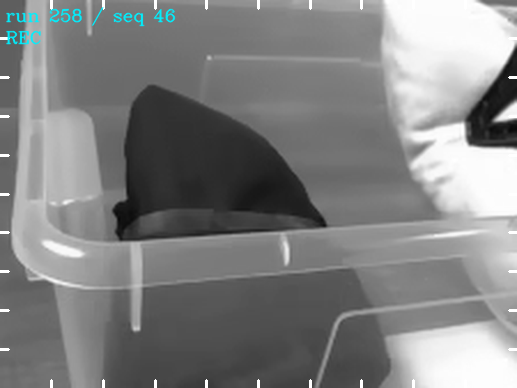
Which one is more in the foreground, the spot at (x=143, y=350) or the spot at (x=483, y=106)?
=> the spot at (x=143, y=350)
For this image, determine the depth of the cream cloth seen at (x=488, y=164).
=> 33.6 cm
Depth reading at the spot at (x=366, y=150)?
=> 51.1 cm
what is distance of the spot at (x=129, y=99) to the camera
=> 45.3 cm
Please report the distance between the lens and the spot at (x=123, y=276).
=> 20.7 cm
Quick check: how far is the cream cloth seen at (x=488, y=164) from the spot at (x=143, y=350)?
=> 18.4 cm
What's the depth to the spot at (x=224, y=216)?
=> 34.6 cm
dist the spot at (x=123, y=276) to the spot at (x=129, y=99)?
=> 26.1 cm
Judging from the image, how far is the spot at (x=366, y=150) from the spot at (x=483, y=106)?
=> 17.3 cm
